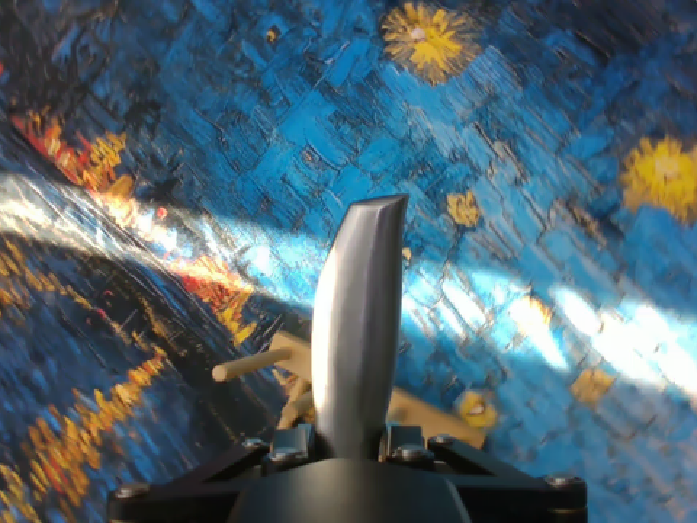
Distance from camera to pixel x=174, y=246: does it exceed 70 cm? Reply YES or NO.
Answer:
NO
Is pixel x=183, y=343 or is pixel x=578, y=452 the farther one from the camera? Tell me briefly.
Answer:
Pixel x=183, y=343 sits farther back.
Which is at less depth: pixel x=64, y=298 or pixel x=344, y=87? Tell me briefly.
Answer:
Pixel x=344, y=87 is nearer the lens.
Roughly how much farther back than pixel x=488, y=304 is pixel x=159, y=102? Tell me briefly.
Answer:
7.6 cm.
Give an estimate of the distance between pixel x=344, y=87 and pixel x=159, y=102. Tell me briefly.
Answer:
Roughly 14.9 cm.
